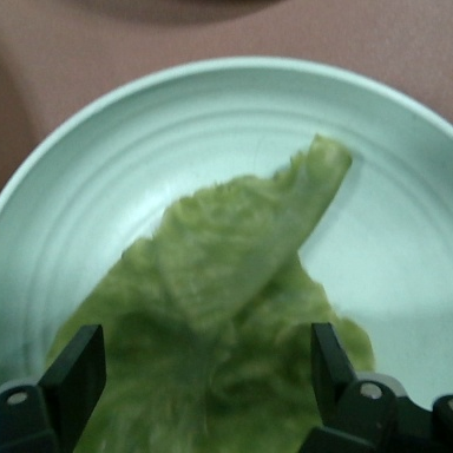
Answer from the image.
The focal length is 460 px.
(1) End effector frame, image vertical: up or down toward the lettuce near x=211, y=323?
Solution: up
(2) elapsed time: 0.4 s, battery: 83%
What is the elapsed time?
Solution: 0.4 s
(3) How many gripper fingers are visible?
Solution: Two gripper fingers are visible.
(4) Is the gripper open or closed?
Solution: It's open.
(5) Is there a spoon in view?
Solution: No, there is no spoon in view.
